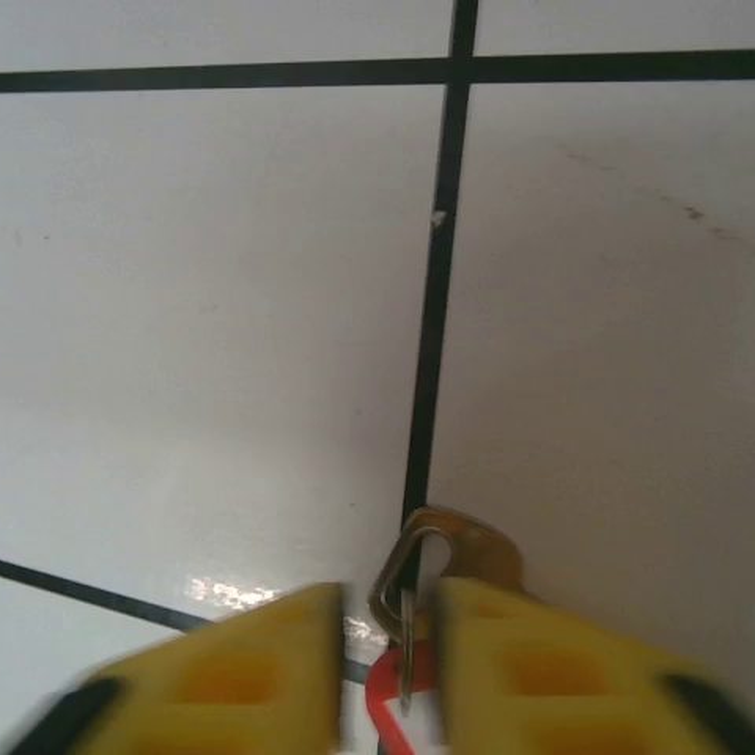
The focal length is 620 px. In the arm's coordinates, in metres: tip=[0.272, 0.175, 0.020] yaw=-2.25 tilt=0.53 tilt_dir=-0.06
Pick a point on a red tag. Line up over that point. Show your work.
Red tag: at (383, 700)
Where the gripper would land: (410, 588)
Error right in the image ≈ -0.004 m
Error up in the image ≈ -0.019 m
Image right, in the arm's axes = (cos(yaw), sin(yaw)) = (cos(-2.25), sin(-2.25)) = (-0.628, -0.778)
Image up, in the arm's axes = (-sin(yaw), cos(yaw)) = (0.778, -0.628)
Move = error right × image right + error up × image up = -0.004 × (-0.628, -0.778) + (-0.019) × (0.778, -0.628) = (-0.012, 0.015) m
Goal = tip + move = (0.272, 0.175) + (-0.012, 0.015) = (0.260, 0.190) m
Length of the move = √((-0.012)² + 0.015²) = 0.019 m
Lined up before moving (within 0.02 m)? 0.019 < 0.02, so yes
